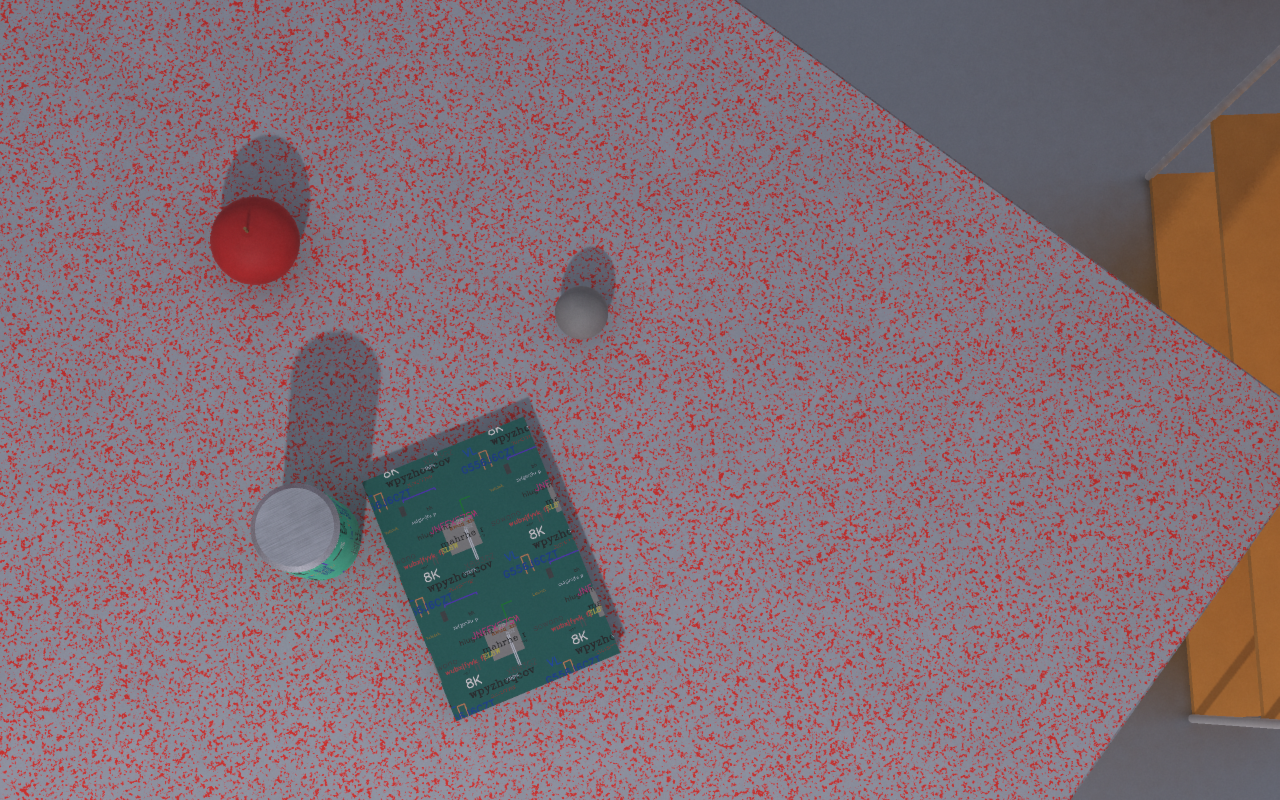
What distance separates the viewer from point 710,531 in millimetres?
1520

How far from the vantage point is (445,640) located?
1.49 m

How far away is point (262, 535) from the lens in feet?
4.57

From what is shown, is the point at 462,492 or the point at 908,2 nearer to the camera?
the point at 462,492

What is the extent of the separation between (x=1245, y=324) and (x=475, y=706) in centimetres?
116.6

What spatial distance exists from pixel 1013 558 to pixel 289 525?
57.1cm

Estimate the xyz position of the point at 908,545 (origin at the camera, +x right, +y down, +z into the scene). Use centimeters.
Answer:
(21.5, 11.6, 152.0)

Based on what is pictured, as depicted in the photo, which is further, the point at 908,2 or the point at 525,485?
the point at 908,2

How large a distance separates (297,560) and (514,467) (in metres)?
0.20

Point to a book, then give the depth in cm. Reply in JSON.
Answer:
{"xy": [490, 568], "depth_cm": 149.7}

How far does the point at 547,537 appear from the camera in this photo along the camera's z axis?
4.925 ft

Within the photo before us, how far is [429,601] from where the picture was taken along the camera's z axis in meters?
1.49

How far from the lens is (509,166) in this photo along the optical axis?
156.2 centimetres

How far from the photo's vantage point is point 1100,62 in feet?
8.39

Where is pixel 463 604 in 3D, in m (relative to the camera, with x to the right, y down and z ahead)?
(-0.139, 0.161, 1.493)

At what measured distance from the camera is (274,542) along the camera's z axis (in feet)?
4.57

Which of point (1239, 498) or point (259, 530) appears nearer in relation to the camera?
point (259, 530)

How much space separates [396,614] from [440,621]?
0.133ft
